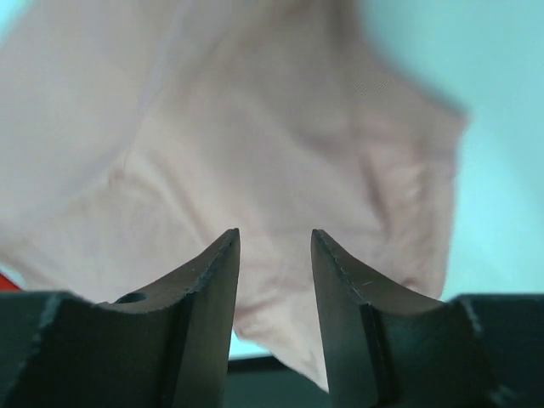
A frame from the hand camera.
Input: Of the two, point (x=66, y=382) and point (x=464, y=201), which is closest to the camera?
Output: It looks like point (x=66, y=382) is nearer.
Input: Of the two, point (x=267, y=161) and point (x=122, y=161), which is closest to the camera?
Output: It looks like point (x=267, y=161) is nearer.
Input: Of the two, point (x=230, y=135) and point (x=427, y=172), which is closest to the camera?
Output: It looks like point (x=427, y=172) is nearer.
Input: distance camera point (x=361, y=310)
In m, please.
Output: 0.07m from the camera.
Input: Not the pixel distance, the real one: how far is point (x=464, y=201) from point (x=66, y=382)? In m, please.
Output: I get 0.24m.
